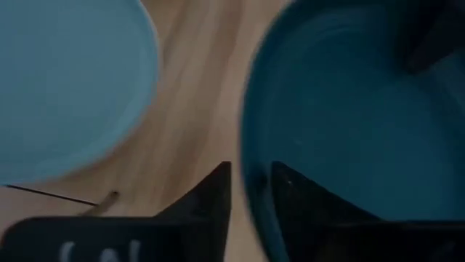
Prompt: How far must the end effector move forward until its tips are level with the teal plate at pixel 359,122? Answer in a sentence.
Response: Moving straight along its axis, the tool tip reaches the level of the teal plate at pixel 359,122 after 1.8 inches.

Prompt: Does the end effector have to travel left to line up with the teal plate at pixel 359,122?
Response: no

